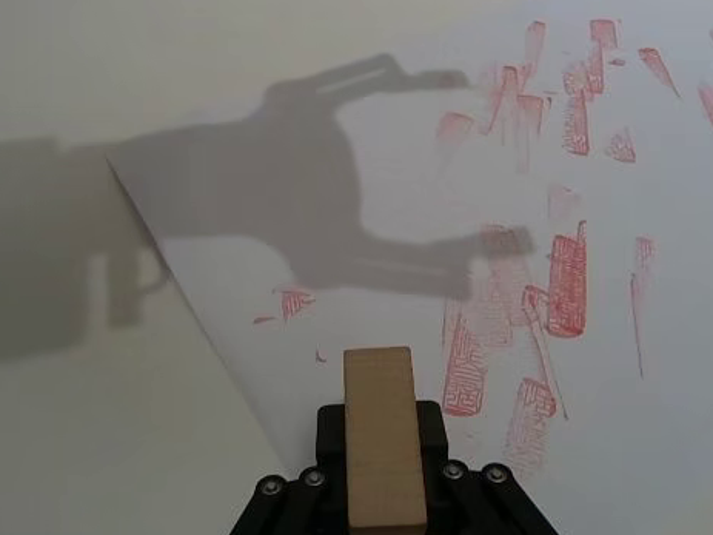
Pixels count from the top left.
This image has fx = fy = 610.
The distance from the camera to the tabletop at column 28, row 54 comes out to 0.25 m.
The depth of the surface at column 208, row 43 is 0.25 m.
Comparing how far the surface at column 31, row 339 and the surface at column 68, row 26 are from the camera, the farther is the surface at column 68, row 26.
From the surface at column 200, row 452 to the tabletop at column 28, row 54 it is 0.18 m.
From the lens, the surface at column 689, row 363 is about 0.19 m away.
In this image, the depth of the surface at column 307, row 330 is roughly 0.19 m.
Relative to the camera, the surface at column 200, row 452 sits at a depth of 0.17 m.
